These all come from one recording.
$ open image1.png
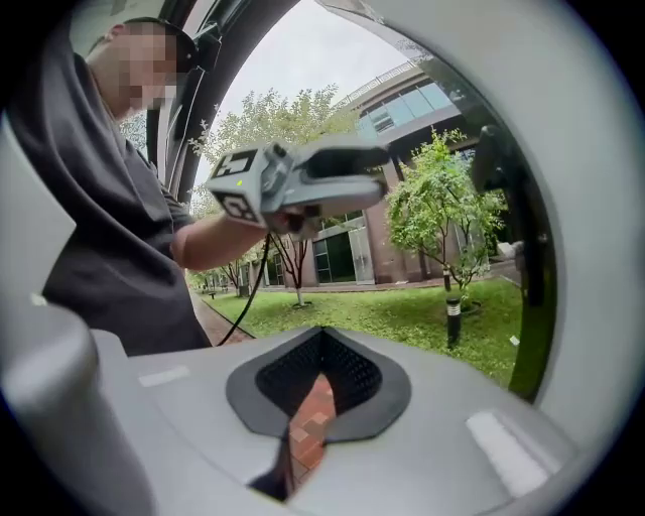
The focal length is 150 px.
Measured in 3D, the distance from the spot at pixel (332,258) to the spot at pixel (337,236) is 1.2 meters.
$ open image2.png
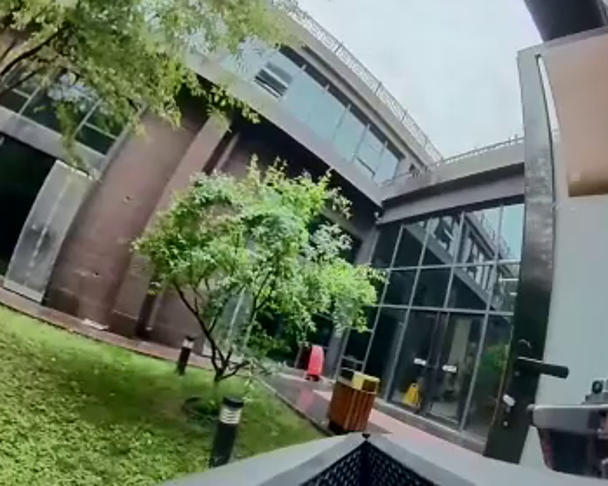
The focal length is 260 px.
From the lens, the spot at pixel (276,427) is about 2.4 meters away.
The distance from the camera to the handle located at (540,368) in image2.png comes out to 0.3 meters.
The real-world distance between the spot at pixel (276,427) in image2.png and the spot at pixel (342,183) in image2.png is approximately 6.8 meters.
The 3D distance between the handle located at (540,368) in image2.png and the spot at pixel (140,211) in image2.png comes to 6.5 meters.
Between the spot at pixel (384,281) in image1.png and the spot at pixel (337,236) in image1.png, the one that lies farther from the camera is the spot at pixel (337,236) in image1.png.
